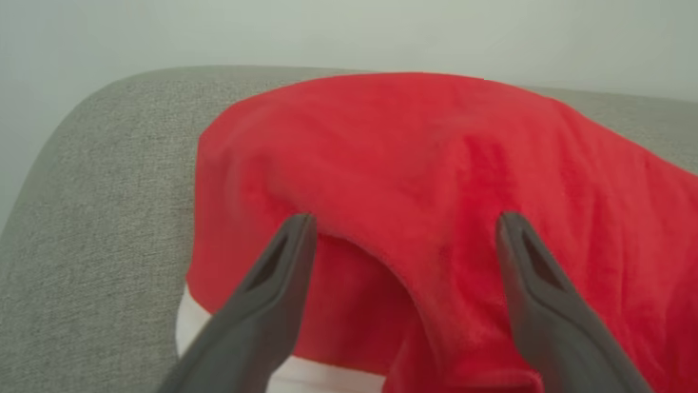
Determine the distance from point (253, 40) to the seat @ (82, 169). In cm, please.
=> Just about 19.4 centimetres.
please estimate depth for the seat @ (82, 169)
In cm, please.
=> 23.9 centimetres, roughly.
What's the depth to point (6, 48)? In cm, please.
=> Approximately 38.5 centimetres.
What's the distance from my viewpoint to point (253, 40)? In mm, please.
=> Roughly 390 millimetres.
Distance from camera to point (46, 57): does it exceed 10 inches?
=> Yes
